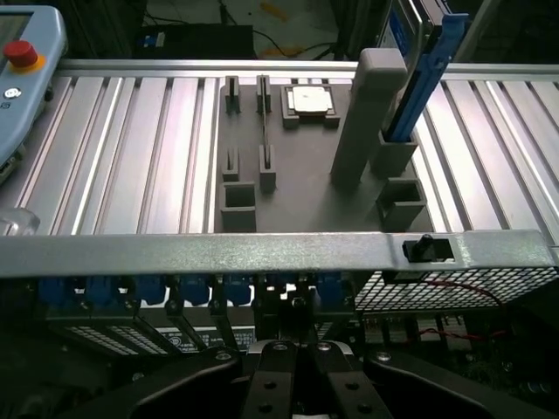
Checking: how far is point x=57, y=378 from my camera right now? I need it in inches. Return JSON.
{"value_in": 7}
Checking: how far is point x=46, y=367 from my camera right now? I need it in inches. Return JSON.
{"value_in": 7}
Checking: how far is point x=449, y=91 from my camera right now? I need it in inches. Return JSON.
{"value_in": 18}
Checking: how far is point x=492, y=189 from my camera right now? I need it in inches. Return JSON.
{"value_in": 14}
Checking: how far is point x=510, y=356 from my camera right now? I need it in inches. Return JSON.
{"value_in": 10}
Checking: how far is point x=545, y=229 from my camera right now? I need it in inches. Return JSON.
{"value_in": 14}
